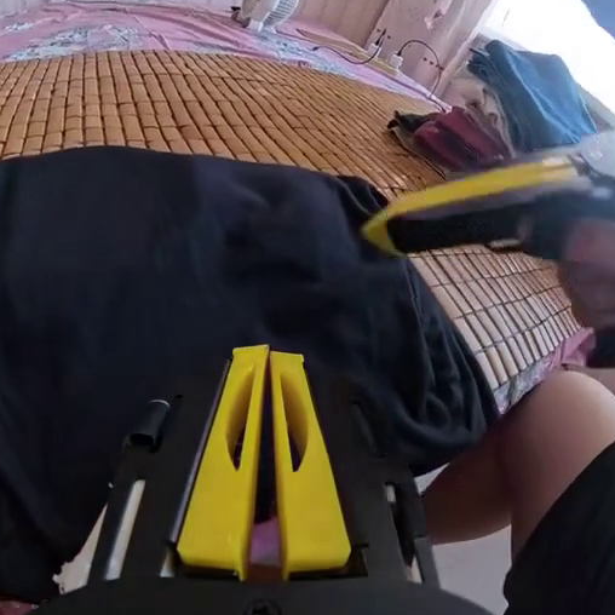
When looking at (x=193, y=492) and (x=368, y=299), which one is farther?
(x=368, y=299)

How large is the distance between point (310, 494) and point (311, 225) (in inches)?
11.74

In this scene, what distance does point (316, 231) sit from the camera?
1.106ft

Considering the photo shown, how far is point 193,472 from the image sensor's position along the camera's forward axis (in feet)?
0.23

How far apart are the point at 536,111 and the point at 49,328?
2.795ft

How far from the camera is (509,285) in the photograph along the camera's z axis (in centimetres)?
53.1

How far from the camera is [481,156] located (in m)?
0.64

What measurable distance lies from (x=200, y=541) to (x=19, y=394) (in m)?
0.20

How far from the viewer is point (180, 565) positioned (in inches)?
2.07

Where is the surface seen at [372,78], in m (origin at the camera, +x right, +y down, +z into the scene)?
(0.249, -0.840, 1.097)

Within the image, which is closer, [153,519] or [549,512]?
[153,519]

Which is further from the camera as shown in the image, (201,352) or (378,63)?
(378,63)

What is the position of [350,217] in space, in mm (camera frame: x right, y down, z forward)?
(49, -101, 377)

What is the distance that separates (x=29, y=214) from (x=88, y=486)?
23.1 cm

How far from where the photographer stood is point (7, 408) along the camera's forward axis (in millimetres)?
159

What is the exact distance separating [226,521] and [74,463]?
0.572 ft

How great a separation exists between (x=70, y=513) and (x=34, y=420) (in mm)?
65

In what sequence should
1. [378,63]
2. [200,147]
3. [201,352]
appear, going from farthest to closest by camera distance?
[378,63], [200,147], [201,352]

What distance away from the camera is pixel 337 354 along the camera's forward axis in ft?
0.96

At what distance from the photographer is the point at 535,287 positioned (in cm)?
57.3

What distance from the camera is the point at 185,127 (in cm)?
47.1

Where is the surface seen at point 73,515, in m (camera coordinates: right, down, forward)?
(-0.142, 0.124, 0.150)

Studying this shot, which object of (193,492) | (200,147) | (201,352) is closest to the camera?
(193,492)
